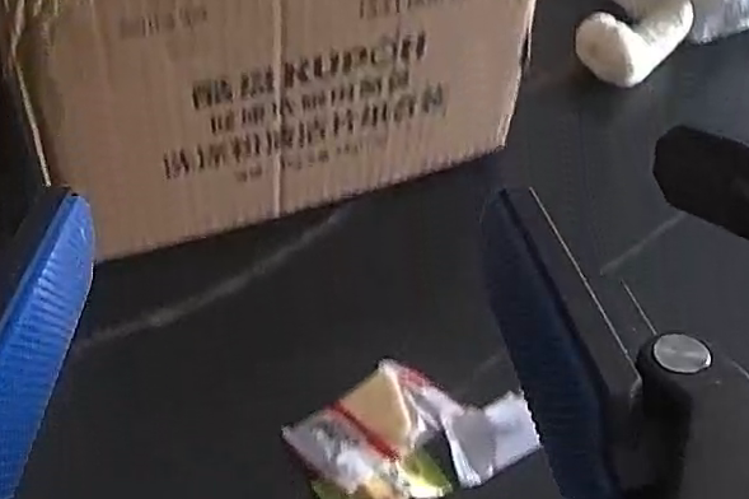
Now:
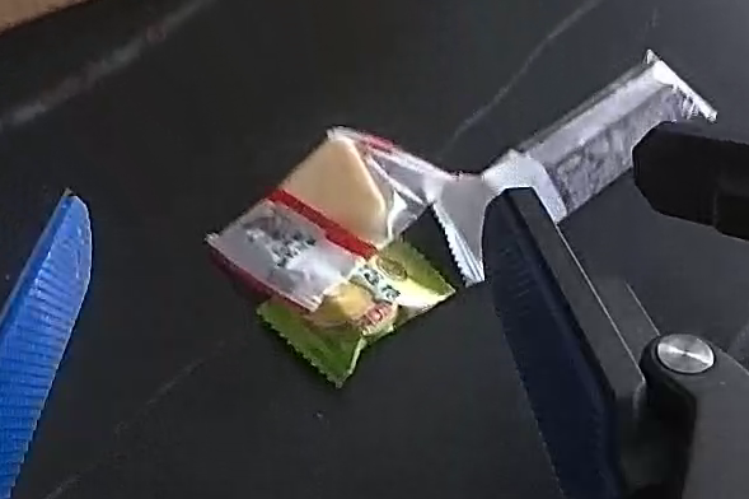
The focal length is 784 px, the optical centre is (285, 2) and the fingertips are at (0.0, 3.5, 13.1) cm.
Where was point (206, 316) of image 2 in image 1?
[269, 477]
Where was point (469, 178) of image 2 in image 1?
[475, 412]
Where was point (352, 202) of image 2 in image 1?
[388, 420]
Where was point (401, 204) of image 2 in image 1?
[422, 426]
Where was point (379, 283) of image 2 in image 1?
[399, 478]
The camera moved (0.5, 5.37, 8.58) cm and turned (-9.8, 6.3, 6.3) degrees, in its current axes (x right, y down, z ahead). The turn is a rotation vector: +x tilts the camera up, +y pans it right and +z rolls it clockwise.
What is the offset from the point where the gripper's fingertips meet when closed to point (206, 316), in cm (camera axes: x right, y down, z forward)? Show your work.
In image 1: (269, 477)
Lens distortion: too large to triangulate
Depth by eye ≈ 19.7 cm
Right of the camera ≈ -2.1 cm
Down from the camera ≈ 8.4 cm
From the fingertips = (right, down, depth) − fingertips = (-2.1, 8.4, 19.7) − (0.0, 3.5, 13.1) = (-2.1, 4.9, 6.6) cm
Would the fingertips close on that exact spot? no
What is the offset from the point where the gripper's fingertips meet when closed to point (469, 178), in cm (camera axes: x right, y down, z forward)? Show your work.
In image 1: (475, 412)
Lens distortion: too large to triangulate
Depth by eye ≈ 21.2 cm
Right of the camera ≈ 5.2 cm
Down from the camera ≈ 5.0 cm
From the fingertips = (right, down, depth) − fingertips = (5.2, 5.0, 21.2) − (0.0, 3.5, 13.1) = (5.2, 1.5, 8.1) cm
Would the fingertips close on that exact spot? no
